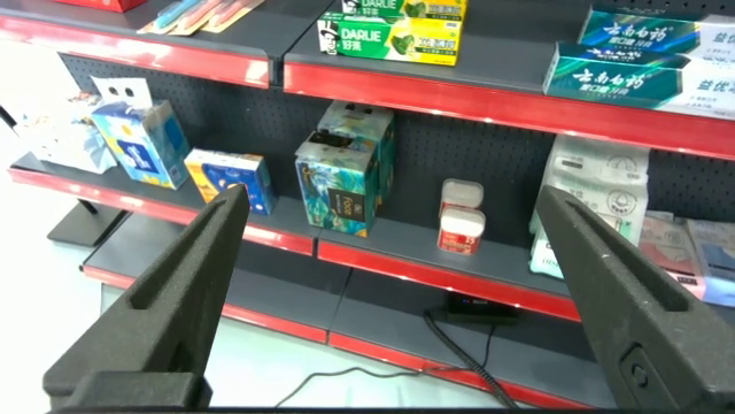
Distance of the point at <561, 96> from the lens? 42.8 cm
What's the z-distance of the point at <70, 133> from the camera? 83.1 cm
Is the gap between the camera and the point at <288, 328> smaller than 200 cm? yes
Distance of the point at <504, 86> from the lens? 44.1 cm
